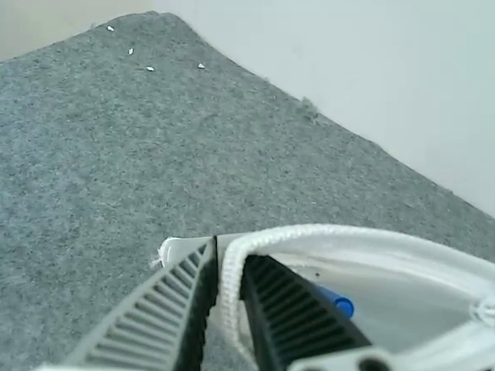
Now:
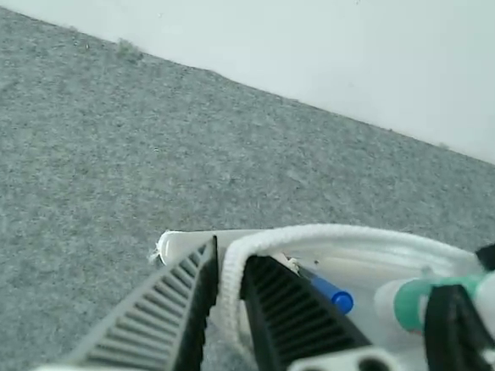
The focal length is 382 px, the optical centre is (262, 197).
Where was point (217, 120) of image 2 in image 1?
[371, 190]
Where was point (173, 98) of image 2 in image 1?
[336, 160]
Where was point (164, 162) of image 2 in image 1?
[317, 215]
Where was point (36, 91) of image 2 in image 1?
[228, 125]
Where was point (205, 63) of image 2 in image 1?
[372, 135]
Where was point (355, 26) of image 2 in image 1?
out of view
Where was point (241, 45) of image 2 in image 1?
[414, 129]
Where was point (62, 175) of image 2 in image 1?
[233, 202]
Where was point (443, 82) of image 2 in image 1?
out of view
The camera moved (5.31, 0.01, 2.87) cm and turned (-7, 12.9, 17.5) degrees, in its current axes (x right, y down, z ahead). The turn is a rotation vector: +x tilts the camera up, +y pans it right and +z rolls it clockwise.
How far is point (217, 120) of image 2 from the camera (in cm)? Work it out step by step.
Match in image 1: (371, 190)
Lens distortion: small
With the camera's turn undone = (371, 190) rotated by (7, -12.9, -17.5) degrees = (270, 126)
Shift in x = 270 - 217 = 53 px
Pixels from centre = 270 - 262 = 8 px
Depth = (focal length · move right - pixels from centre · move ahead) / shift = (382 · 5.31 - 8 · 2.87) / 53 = (2028.42 - 22.96) / 53 = 2005.46 / 53 = 37.8 cm
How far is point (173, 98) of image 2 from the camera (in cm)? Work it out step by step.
Match in image 1: (336, 160)
Lens distortion: small
With the camera's turn undone = (336, 160) rotated by (7, -12.9, -17.5) degrees = (229, 106)
Shift in x = 229 - 173 = 56 px
Pixels from centre = 229 - 262 = -33 px
Depth = (focal length · move right - pixels from centre · move ahead) / shift = (382 · 5.31 - (-33) · 2.87) / 56 = (2028.42 - (-94.71)) / 56 = 2123.13 / 56 = 37.9 cm
